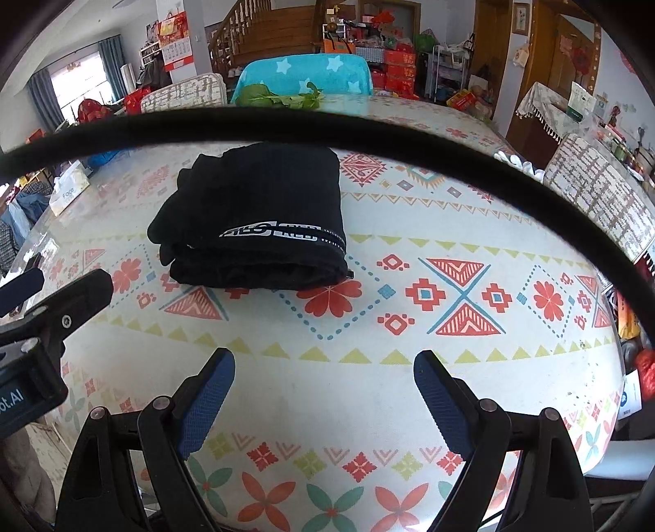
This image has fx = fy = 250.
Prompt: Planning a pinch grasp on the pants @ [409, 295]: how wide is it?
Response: about 3.0 cm

